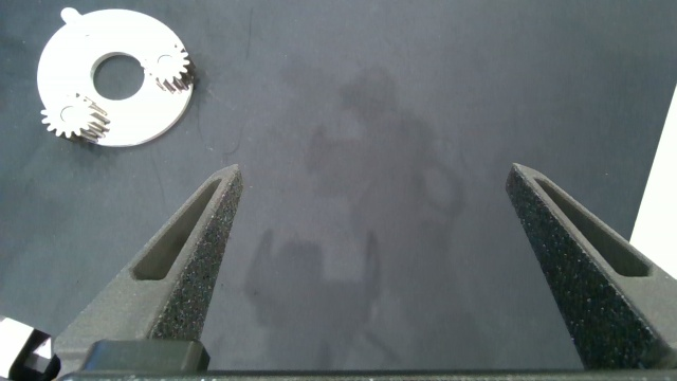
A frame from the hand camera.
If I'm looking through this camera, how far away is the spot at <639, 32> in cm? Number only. 42.3
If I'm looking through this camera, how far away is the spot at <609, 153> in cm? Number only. 39.8
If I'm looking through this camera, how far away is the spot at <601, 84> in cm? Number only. 40.8
